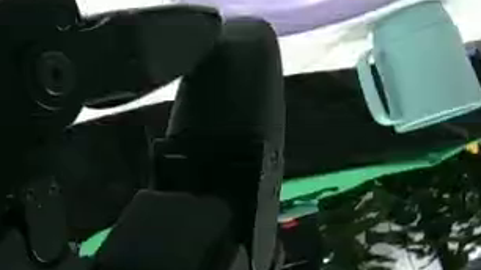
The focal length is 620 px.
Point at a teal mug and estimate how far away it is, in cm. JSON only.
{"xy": [431, 85], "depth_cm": 49.7}
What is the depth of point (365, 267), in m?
4.221
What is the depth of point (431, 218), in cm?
405.4
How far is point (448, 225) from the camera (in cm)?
401.8
